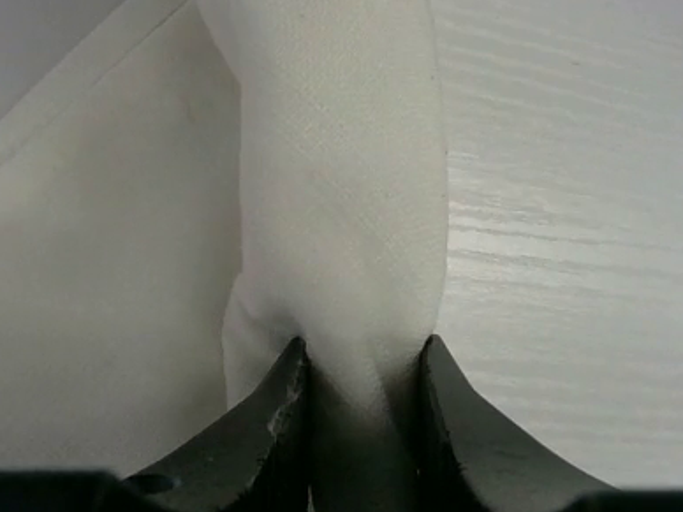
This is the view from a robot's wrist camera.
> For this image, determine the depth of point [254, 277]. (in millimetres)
I'd estimate 143 mm.
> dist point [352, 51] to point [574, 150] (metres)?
I get 0.071 m.
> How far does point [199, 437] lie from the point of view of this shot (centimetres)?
Roughly 9.5 cm from the viewpoint.
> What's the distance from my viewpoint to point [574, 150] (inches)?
About 6.9 in.
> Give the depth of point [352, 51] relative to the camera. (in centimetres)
Point [352, 51] sits about 13.6 cm away.
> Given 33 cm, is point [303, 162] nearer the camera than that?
yes
